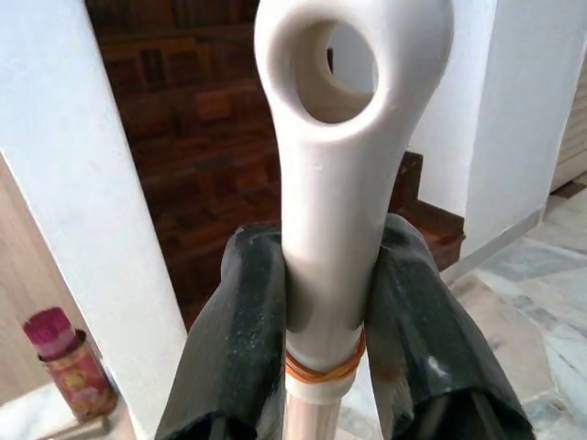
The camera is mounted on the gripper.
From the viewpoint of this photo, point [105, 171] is 52.8 cm away.
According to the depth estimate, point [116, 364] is 66.2 cm from the camera.
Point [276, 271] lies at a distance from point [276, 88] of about 3.4 cm.
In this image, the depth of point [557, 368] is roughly 100.3 cm.
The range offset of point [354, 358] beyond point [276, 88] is 3.3 cm.
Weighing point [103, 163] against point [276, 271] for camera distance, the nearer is point [276, 271].
